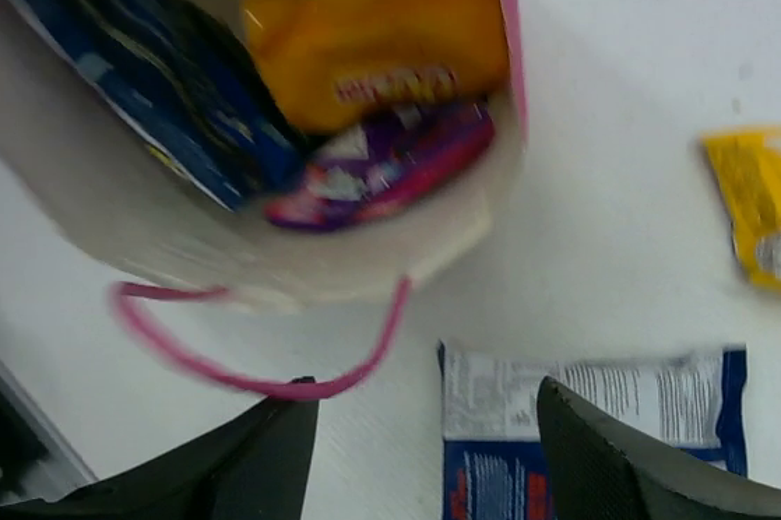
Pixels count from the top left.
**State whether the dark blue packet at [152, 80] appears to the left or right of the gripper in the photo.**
left

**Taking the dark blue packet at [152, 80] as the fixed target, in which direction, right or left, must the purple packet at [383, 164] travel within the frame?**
left

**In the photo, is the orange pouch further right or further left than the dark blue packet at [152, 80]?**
right

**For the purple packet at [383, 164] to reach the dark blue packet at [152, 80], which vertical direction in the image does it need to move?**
up

